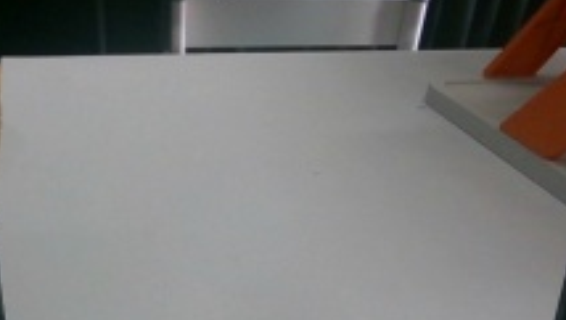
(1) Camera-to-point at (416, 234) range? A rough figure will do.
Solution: Approximately 10 in
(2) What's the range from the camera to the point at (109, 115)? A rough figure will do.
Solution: Approximately 13 in
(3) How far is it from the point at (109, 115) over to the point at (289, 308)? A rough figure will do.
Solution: Approximately 7 in
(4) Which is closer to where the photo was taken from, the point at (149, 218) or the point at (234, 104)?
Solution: The point at (149, 218)
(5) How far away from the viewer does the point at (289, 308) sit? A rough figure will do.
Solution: Approximately 8 in
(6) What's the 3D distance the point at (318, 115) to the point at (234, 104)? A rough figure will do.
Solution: Approximately 2 in
